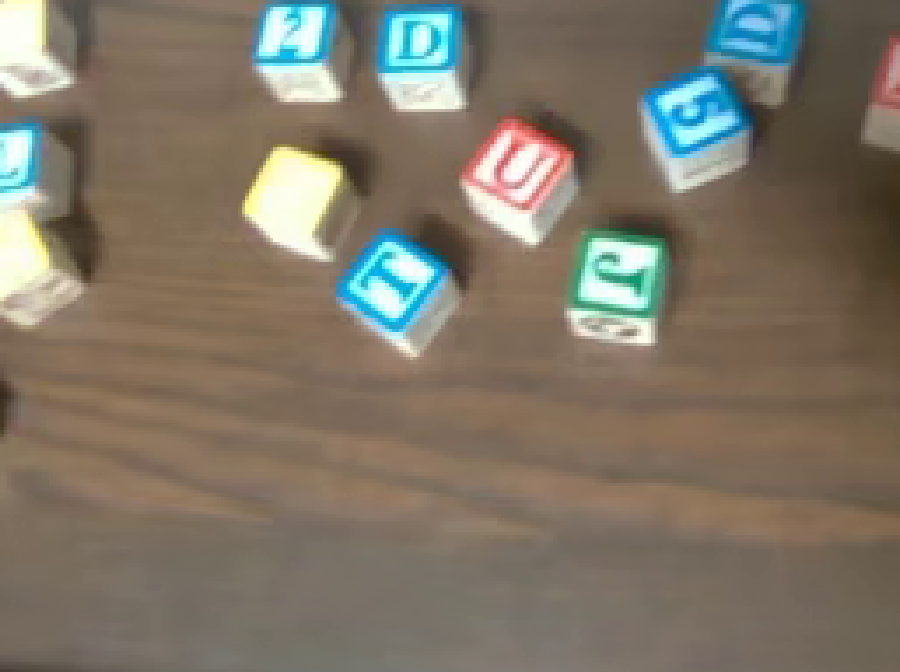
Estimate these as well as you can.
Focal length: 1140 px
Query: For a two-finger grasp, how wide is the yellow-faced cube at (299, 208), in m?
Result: 0.04 meters.
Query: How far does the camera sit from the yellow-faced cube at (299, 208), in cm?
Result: 42 centimeters.
